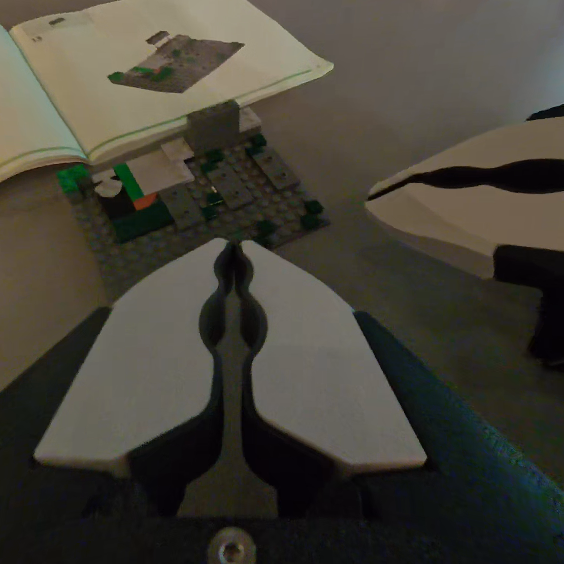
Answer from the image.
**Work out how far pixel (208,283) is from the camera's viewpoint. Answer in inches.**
The depth is 4.0 inches.

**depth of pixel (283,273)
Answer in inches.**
About 4.3 inches.

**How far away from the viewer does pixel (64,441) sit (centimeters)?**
It's about 6.3 centimeters away.

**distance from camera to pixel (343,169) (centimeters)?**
Around 26.8 centimeters.

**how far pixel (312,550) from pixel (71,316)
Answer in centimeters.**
Roughly 18.4 centimeters.

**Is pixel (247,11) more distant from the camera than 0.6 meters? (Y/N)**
N.

